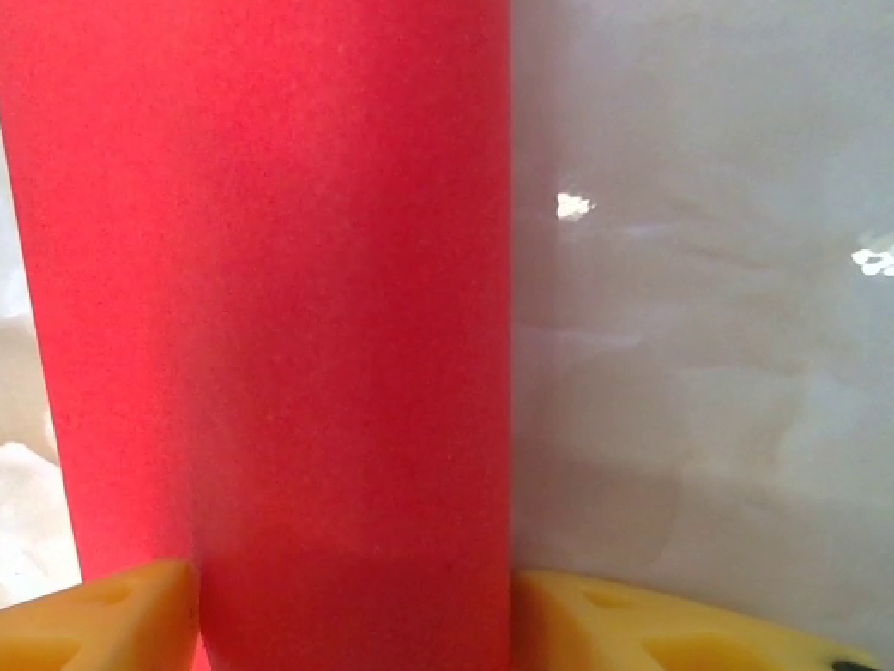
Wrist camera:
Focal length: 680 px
tool tip to the red paper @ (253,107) along axis:
1.1 centimeters
pre-approach gripper alignment for the red paper:
1.3 centimeters to the left; 6.3 centimeters up
